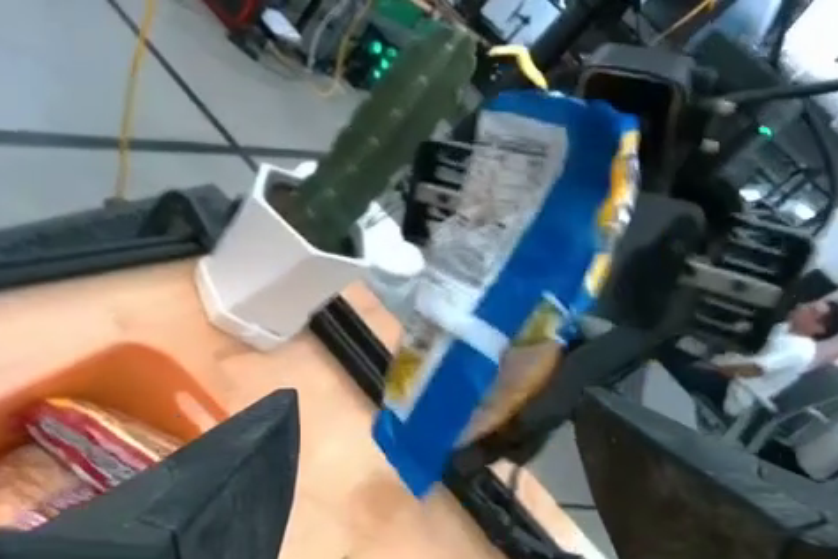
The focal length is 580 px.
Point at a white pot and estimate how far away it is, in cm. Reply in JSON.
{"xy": [269, 276], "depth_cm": 54.0}
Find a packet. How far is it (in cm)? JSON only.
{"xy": [517, 257], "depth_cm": 14.0}
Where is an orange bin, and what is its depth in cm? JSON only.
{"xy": [128, 379], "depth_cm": 39.6}
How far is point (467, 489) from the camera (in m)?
0.657
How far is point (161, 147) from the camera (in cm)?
239.0
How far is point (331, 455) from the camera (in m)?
0.570
